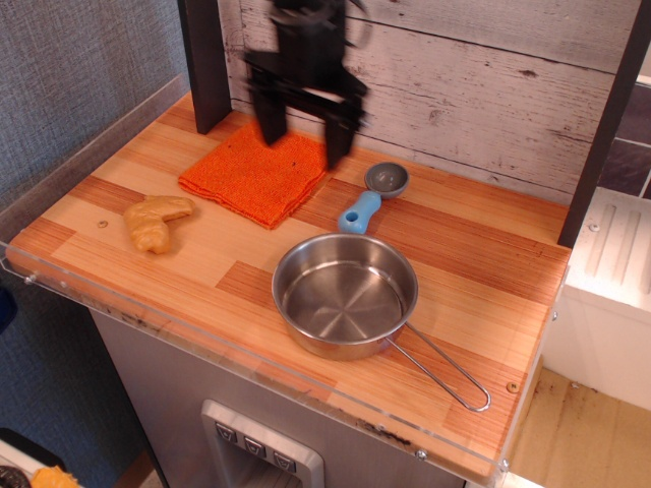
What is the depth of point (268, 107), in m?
0.454
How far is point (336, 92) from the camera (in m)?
0.408
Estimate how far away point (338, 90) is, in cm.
40.8
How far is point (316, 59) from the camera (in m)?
0.408
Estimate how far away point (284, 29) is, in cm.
38.5
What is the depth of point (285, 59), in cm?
41.2
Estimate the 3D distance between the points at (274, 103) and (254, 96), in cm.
1.7
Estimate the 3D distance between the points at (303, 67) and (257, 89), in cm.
5.0
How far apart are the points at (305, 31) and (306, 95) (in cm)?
5.8
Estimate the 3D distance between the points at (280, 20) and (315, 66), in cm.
4.0
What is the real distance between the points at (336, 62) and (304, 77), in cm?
3.2
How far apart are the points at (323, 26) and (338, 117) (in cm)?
5.8
